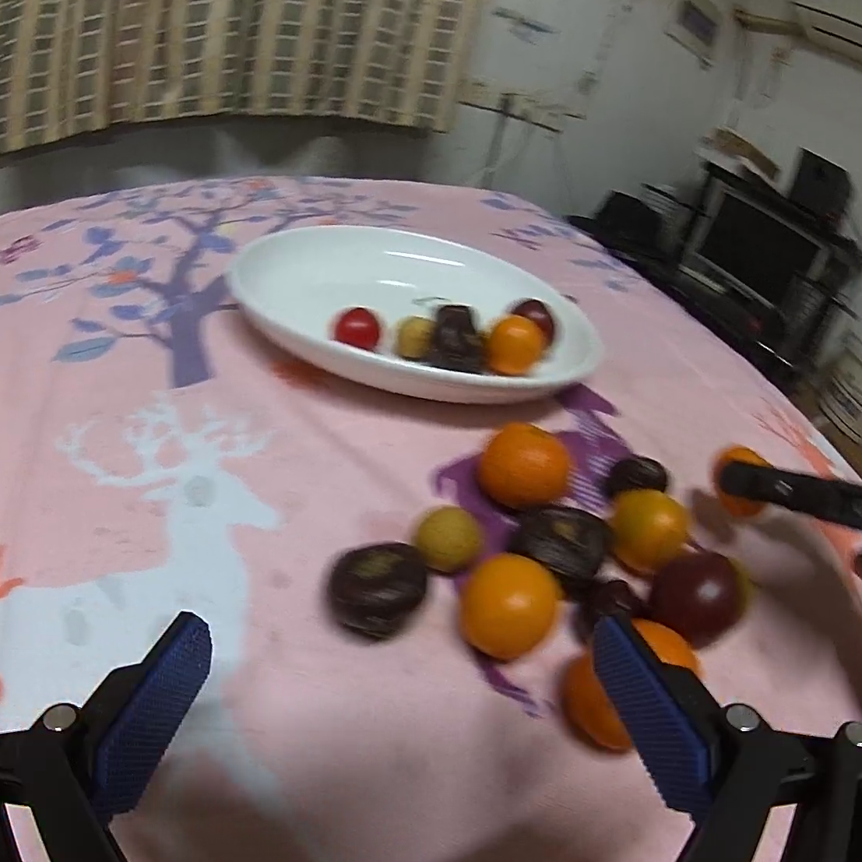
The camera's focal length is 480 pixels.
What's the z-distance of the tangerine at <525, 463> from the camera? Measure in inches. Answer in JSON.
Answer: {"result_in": 7.9}
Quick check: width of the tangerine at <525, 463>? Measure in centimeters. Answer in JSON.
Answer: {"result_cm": 4.1}
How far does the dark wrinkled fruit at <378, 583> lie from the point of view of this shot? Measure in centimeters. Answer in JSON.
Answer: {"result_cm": 15.1}
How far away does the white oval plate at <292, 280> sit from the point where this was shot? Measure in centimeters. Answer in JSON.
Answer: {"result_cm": 32.5}
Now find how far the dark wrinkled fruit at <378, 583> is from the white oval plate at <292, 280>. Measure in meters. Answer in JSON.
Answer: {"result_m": 0.263}
